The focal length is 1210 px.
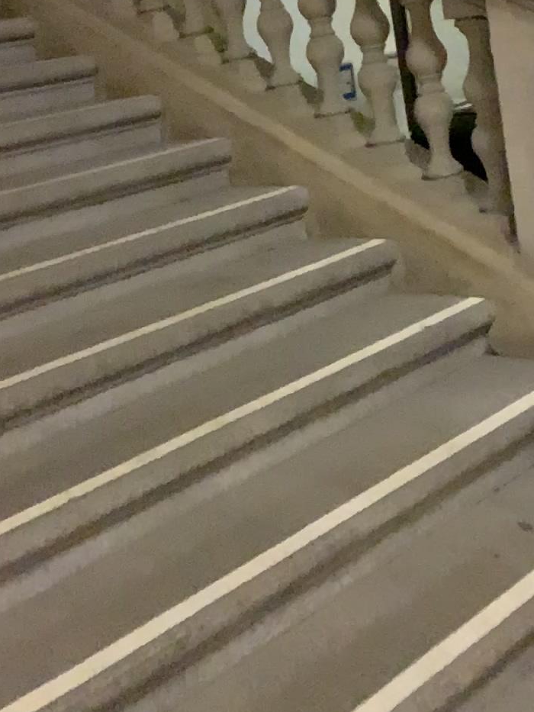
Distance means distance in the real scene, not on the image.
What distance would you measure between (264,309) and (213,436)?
0.59 m

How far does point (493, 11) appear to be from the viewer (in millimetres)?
2967

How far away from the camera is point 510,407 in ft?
9.38

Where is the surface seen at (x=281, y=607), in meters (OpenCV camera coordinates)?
(0.03, 0.48, 2.40)

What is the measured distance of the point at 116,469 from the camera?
251 cm

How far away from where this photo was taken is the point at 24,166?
3.59 metres

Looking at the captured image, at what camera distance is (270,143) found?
147 inches

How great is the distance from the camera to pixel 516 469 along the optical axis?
2850mm

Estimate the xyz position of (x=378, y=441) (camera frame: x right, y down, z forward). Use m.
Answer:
(0.26, 0.19, 2.80)

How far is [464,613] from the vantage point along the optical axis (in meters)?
2.34

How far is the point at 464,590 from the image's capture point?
2.42 m

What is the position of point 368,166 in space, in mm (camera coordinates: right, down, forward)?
(295, -555, 3527)

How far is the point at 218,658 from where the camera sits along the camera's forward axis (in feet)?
7.41

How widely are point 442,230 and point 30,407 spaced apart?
1267 millimetres
